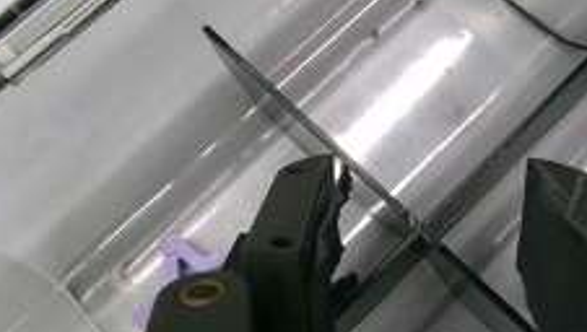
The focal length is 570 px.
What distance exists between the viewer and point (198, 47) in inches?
5.80

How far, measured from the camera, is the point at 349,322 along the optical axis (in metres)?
0.105

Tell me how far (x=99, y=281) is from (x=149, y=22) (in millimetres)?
67

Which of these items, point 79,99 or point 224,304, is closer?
point 224,304

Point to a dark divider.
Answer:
(362, 180)

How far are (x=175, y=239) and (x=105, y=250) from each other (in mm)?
18

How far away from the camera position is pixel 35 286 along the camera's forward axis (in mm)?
134

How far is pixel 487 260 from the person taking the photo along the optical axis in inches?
4.35

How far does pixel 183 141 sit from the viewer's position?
139 mm

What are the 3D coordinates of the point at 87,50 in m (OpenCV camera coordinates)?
(-0.051, -0.029, 0.155)

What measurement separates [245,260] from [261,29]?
0.292ft

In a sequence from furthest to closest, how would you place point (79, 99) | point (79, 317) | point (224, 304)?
point (79, 99)
point (79, 317)
point (224, 304)

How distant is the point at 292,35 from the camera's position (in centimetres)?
14.2

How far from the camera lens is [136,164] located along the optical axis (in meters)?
0.139

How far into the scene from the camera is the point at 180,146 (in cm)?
13.8

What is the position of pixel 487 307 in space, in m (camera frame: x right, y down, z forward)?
(0.037, 0.027, 0.104)

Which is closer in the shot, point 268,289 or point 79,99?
point 268,289

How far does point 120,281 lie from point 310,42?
7.0 centimetres
